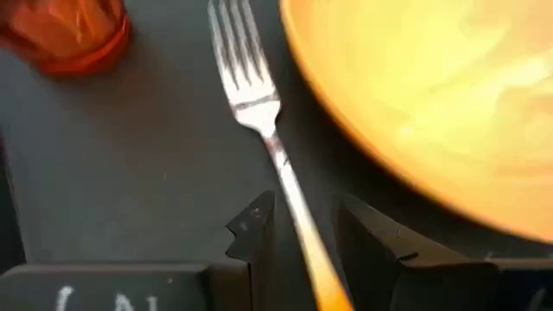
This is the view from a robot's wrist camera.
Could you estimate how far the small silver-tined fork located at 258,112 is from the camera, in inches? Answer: 6.1
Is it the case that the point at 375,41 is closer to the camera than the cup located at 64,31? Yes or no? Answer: No
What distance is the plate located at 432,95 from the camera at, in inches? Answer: 6.4
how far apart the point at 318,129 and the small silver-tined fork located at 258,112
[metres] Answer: 0.034
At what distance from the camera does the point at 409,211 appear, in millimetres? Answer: 141
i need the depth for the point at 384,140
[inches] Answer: 5.7
